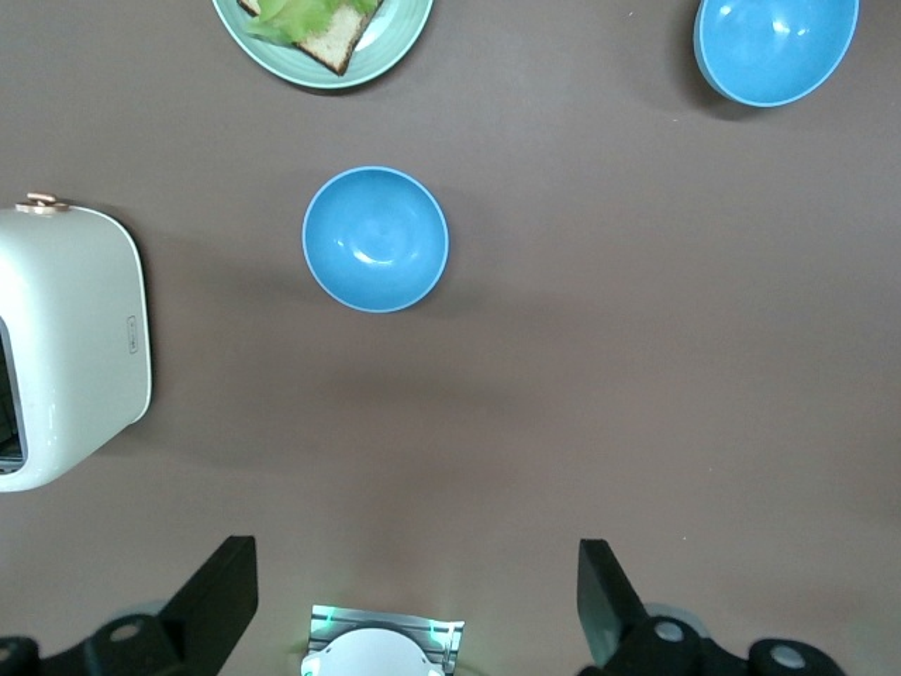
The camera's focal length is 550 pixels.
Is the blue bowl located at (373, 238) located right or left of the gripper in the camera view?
Left.
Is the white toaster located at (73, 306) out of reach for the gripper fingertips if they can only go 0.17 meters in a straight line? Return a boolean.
True
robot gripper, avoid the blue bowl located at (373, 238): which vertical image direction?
Down.
